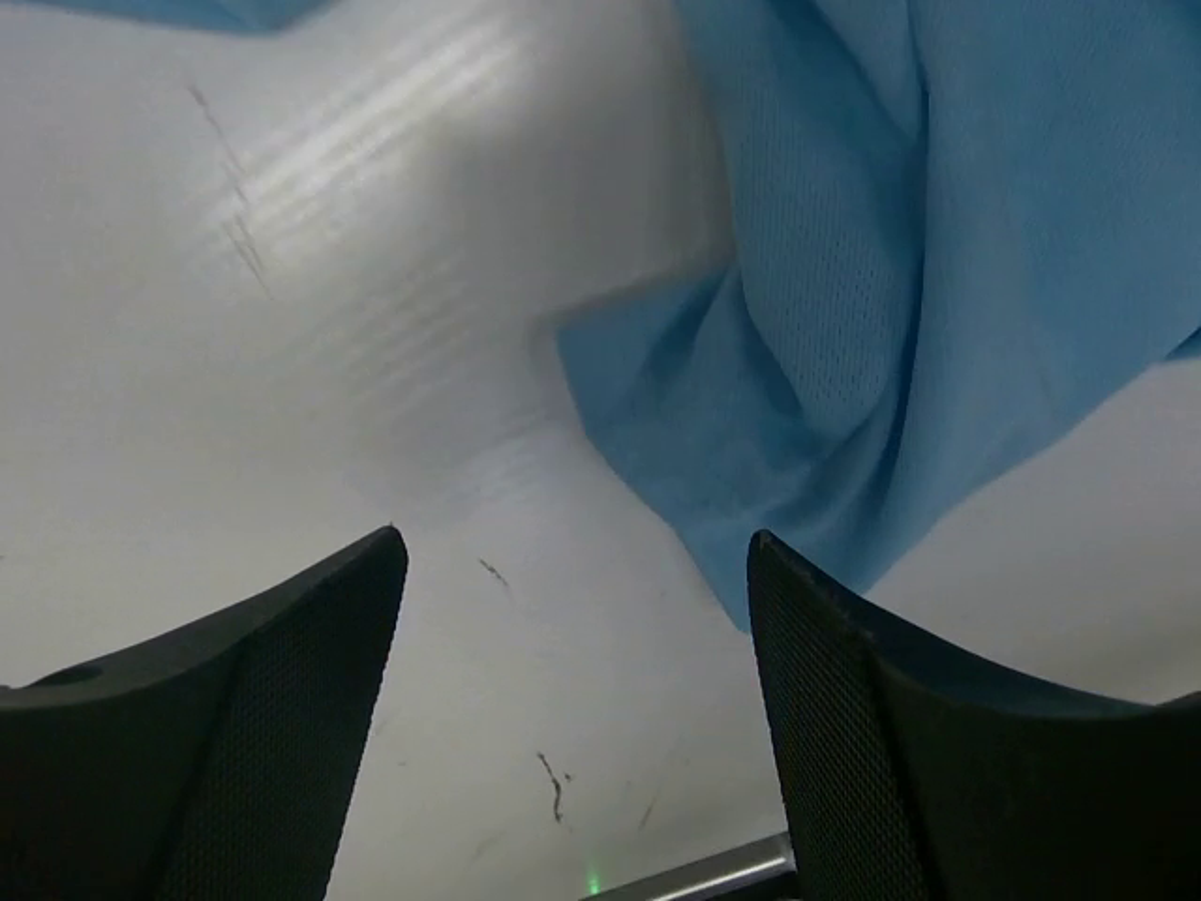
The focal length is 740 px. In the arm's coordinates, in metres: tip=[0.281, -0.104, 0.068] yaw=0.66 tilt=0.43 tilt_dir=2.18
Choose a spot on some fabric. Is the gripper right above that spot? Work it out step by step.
Fabric: at (965, 183)
Going straight down, the gripper lands at: (574, 429)
Gap right in the picture ≈ 0.083 m
Gap up in the picture ≈ 0.066 m
Picture right, in the arm's axes = (cos(yaw), sin(yaw)) = (cos(0.66), sin(0.66)) = (0.790, 0.613)
Picture up, in the arm's axes = (-sin(yaw), cos(yaw)) = (-0.613, 0.790)
Move = gap right × picture right + gap up × picture up = 0.083 × (0.790, 0.613) + 0.066 × (-0.613, 0.790) = (0.025, 0.103) m
Target = tip + move = (0.281, -0.104) + (0.025, 0.103) = (0.306, -0.001) m
Distance to move = √(0.025² + 0.103²) = 0.106 m
Lined up (within 0.02 m)? 0.106 ≥ 0.02, so no
